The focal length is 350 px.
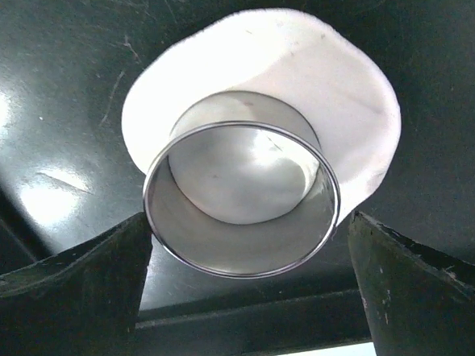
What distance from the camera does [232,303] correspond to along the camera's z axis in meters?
0.210

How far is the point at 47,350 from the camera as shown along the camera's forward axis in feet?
0.244

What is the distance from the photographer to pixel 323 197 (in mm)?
136

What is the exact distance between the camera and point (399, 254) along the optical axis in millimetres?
97

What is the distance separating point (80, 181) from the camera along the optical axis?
164 millimetres

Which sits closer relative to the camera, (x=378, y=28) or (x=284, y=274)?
(x=378, y=28)

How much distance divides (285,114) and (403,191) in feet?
0.250

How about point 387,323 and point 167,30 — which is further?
point 167,30

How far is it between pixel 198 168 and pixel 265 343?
0.115m

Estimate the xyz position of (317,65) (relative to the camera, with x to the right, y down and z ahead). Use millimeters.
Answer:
(29, -40, 123)

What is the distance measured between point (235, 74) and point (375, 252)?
8.0 cm

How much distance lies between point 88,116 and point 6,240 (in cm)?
8.7

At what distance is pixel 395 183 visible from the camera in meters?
0.158

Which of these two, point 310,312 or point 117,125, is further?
point 310,312

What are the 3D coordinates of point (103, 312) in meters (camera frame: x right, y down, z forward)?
(-0.039, 0.039, 0.102)

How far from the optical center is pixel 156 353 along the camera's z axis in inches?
8.38

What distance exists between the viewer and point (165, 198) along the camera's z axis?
14.0 centimetres
